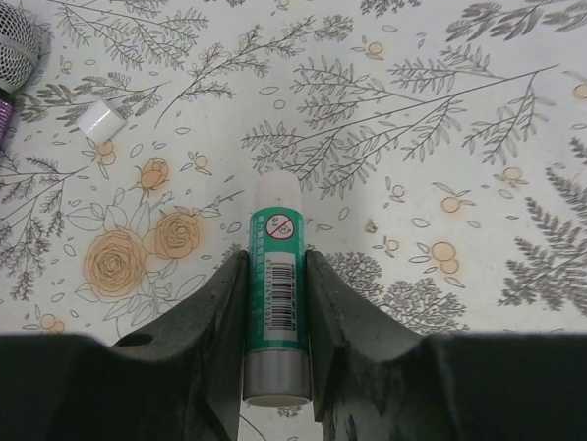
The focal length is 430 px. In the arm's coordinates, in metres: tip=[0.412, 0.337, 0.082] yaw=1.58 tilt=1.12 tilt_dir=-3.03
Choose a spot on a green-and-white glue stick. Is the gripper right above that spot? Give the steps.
Green-and-white glue stick: at (276, 362)
Going straight down, the gripper lands at: (277, 261)
Gap right in the picture ≈ 0.007 m
Gap up in the picture ≈ -0.030 m
Picture right, in the arm's axes = (cos(yaw), sin(yaw)) = (cos(1.58), sin(1.58)) = (-0.009, 1.000)
Picture up, in the arm's axes = (-sin(yaw), cos(yaw)) = (-1.000, -0.009)
Move = gap right · picture right + gap up · picture up = 0.007 · (-0.009, 1.000) + (-0.030) · (-1.000, -0.009) = (0.030, 0.007) m
Goal = tip + move = (0.412, 0.337) + (0.030, 0.007) = (0.442, 0.344) m
Length of the move = √(0.030² + 0.007²) = 0.031 m
Lined up (within 0.02 m)? 0.031 ≥ 0.02, so no
